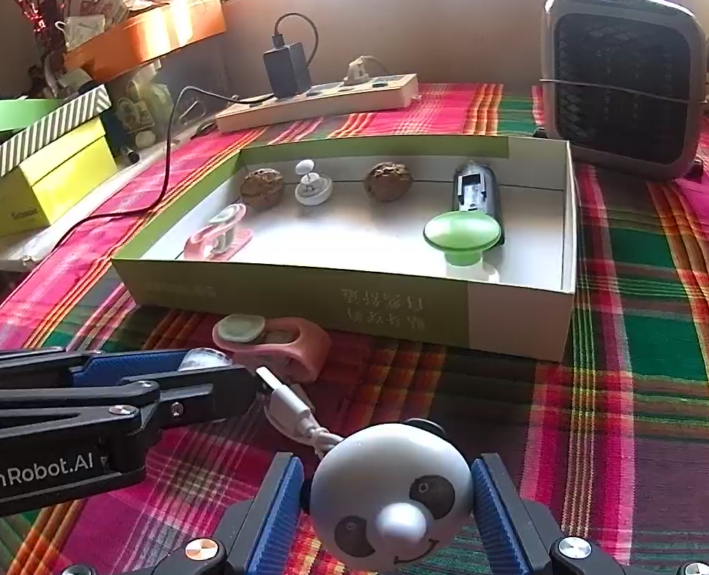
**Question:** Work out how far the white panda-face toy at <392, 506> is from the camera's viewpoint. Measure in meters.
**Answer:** The depth is 0.097 meters.

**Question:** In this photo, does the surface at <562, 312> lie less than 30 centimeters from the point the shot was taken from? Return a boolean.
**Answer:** true

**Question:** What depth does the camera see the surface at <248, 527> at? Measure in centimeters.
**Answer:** 8.0 centimeters, roughly.

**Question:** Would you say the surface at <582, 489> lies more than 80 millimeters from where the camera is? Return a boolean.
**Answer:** true

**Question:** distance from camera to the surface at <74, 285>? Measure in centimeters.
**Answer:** Close to 30.7 centimeters.

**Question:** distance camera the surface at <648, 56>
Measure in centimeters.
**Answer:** I'd estimate 20.4 centimeters.

